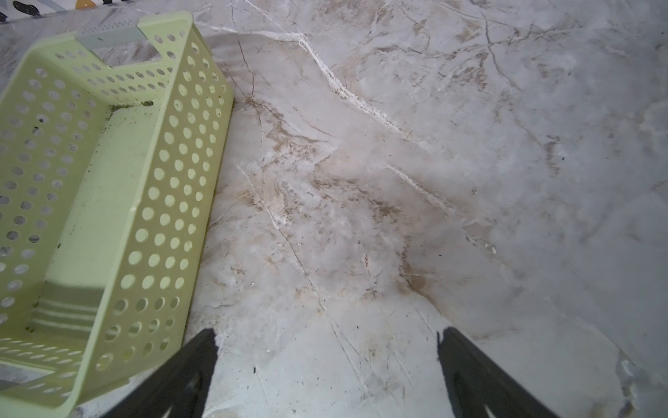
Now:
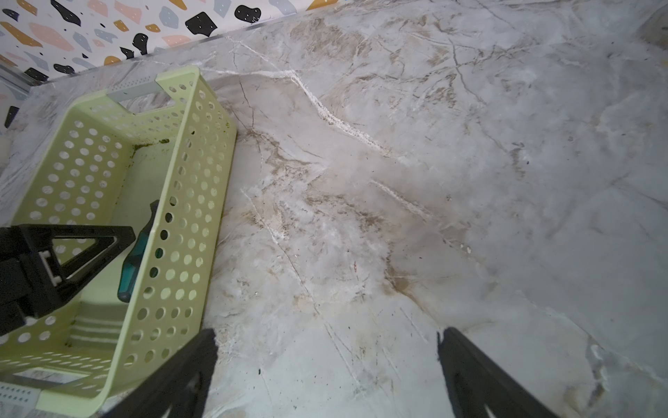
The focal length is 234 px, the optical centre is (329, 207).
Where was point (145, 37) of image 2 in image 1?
out of view
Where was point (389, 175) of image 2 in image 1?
[408, 161]
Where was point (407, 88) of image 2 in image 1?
[432, 65]
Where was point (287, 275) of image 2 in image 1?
[289, 265]
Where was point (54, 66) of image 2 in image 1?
[14, 4]
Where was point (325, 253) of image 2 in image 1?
[333, 244]
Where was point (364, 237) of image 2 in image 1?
[378, 228]
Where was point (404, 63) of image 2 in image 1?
[429, 36]
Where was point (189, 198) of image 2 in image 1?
[177, 171]
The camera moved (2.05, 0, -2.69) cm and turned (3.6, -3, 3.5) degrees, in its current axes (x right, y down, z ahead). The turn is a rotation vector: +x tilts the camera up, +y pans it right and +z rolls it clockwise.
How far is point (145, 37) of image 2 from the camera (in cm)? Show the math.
In image 1: out of view, so can't triangulate
Depth ≈ 46.4 cm
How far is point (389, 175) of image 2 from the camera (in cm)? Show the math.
In image 1: (408, 161)
Lens distortion: small
With the camera's turn undone = (408, 161) rotated by (-3.6, 3, -3.5) degrees = (418, 170)
Disparity in x = 418 − 389 = 29 px
Pixels from centre = 418 − 329 = 89 px
Depth = (focal length × move right − pixels from centre × move ahead) ÷ disparity = (234 × 2.05 − 89 × (-2.69)) ÷ 29 = (479.7 − (-239.41)) ÷ 29 = 719.11 ÷ 29 = 24.8 cm
